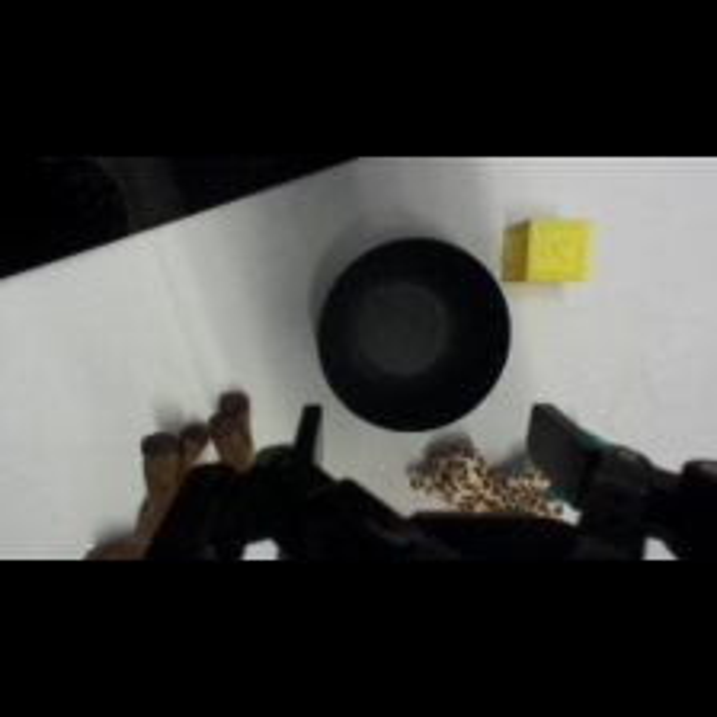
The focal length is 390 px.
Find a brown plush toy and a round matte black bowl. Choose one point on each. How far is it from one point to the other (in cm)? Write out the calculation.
Brown plush toy: pixel (168, 459), depth ≈ 35.6 cm
Round matte black bowl: pixel (414, 334), depth ≈ 40.8 cm
Gap in the image plane ≈ 26.2 cm
Depth gap = 40.8 − 35.6 = 5.2 cm
Total distance = √(gap in the image plane² + depth gap²) = √(26.2² + 5.2²) = 26.7 cm
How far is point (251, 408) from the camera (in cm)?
41.5
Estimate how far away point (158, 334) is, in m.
0.395
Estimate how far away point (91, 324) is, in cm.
38.8
